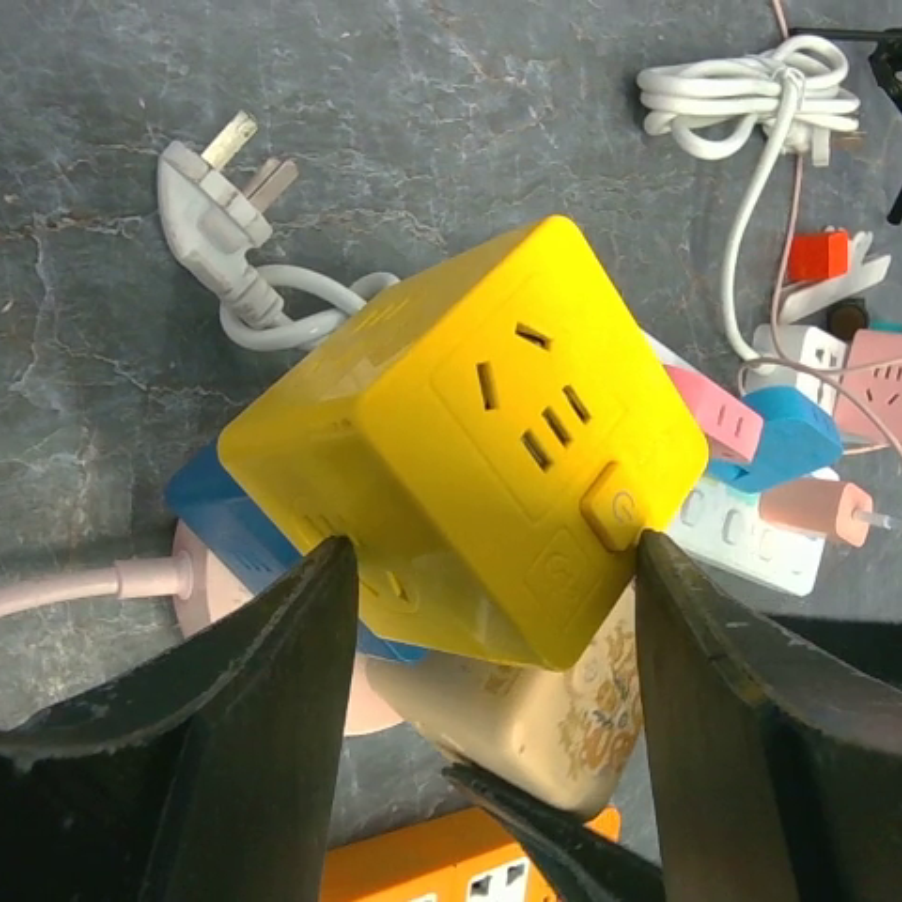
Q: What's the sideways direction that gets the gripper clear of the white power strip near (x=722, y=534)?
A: Left
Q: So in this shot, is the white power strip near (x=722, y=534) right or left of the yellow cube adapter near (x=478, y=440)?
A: Right
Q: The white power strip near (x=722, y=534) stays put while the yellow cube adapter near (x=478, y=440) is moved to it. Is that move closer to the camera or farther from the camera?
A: Farther
